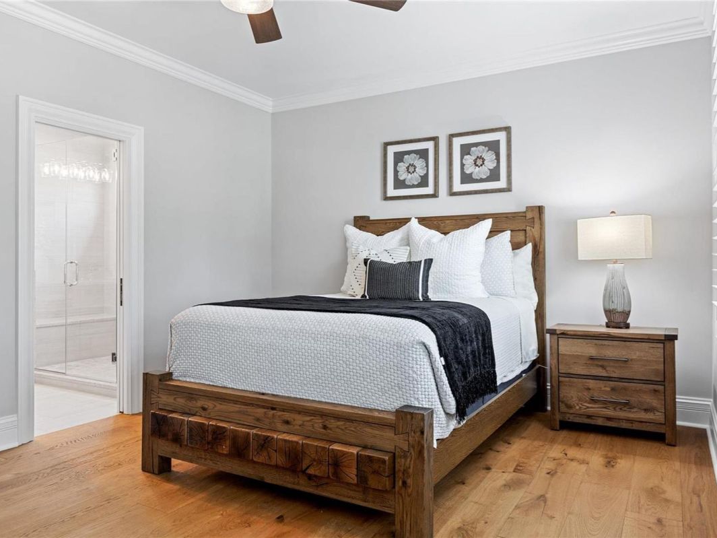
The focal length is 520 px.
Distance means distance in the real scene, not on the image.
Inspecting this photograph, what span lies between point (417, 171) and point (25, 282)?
2860mm

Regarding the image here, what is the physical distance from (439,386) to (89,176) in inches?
170

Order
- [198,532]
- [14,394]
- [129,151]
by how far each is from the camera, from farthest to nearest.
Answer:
[129,151] > [14,394] > [198,532]

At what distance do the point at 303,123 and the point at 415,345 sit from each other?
3389 mm

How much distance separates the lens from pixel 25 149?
3.10m

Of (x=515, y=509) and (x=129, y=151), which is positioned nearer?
(x=515, y=509)

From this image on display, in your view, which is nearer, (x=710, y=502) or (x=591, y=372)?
(x=710, y=502)

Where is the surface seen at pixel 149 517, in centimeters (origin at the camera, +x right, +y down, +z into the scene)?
(-84, 100, 212)

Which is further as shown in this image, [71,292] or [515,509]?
[71,292]

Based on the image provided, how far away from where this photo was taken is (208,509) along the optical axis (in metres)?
2.19

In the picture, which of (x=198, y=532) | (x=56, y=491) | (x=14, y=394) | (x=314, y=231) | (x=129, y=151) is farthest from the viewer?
(x=314, y=231)

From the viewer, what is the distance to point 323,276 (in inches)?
187

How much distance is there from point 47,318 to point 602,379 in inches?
187

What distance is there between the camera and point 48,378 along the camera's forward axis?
490 centimetres

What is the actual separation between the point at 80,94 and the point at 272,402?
98.7 inches

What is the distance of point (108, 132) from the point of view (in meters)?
3.57

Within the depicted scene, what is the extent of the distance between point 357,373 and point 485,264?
180 cm

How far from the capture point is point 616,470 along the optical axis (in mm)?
2573

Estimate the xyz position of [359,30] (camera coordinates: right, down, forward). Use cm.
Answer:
(1, -158, 348)

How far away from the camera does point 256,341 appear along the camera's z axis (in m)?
2.37

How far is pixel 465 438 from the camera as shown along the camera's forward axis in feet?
7.61

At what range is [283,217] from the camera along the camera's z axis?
4977 millimetres

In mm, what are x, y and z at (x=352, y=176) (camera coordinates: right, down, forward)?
(-52, -813, 4623)
